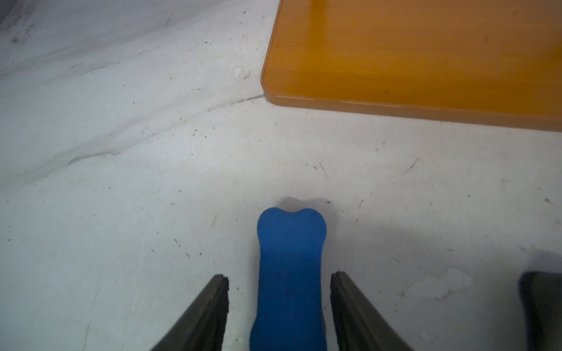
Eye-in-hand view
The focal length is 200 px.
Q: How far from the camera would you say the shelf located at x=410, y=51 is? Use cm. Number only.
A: 14.3
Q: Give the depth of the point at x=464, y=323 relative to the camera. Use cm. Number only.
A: 10.2
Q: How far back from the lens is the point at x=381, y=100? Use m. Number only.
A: 0.137
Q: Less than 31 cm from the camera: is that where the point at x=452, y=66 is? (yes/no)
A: yes
